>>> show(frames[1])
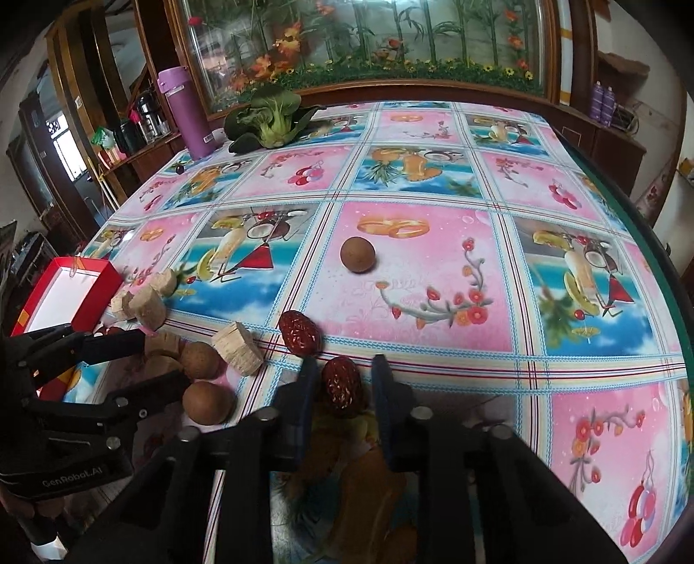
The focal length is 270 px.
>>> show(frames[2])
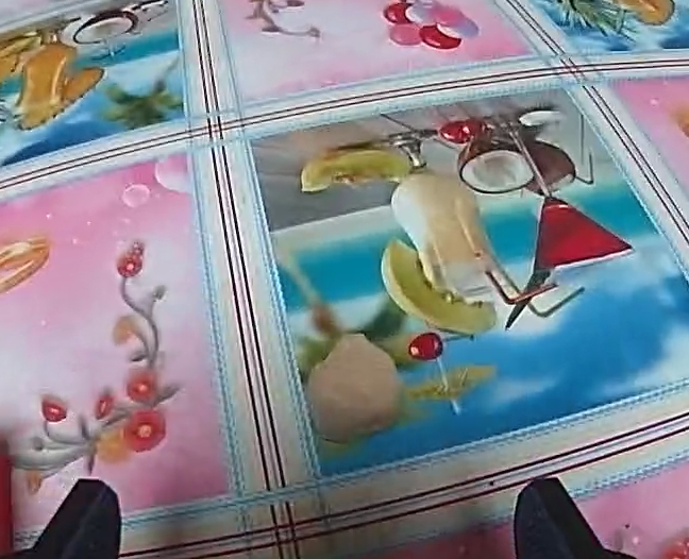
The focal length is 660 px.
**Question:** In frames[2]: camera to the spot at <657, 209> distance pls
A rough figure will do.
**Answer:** 0.20 metres

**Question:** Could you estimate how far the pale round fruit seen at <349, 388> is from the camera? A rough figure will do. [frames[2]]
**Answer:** 0.17 metres

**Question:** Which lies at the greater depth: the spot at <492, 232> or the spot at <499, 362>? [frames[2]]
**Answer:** the spot at <492, 232>

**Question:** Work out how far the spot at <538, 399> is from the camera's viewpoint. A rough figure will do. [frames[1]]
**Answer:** 0.10 metres

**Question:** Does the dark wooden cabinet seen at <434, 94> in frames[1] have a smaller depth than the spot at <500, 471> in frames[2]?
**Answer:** nope

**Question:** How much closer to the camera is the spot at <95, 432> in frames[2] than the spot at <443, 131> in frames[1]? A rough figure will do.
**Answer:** 0.16 metres

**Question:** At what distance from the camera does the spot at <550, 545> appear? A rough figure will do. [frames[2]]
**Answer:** 0.09 metres

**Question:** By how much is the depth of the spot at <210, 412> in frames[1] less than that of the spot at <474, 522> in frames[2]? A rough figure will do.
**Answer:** 0.04 metres

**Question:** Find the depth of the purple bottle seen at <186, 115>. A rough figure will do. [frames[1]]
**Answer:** 0.37 metres

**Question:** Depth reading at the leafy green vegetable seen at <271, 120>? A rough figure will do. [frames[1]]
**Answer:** 0.32 metres

